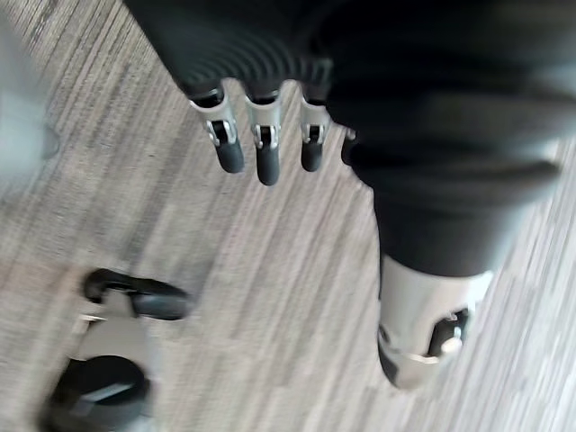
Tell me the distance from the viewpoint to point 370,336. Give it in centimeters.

around 78.5 cm

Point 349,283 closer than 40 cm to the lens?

no

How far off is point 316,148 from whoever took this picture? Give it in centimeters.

around 17.3 cm

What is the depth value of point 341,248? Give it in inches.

around 28.3 in

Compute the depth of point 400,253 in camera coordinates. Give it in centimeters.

around 7.8 cm

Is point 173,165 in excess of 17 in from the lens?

yes

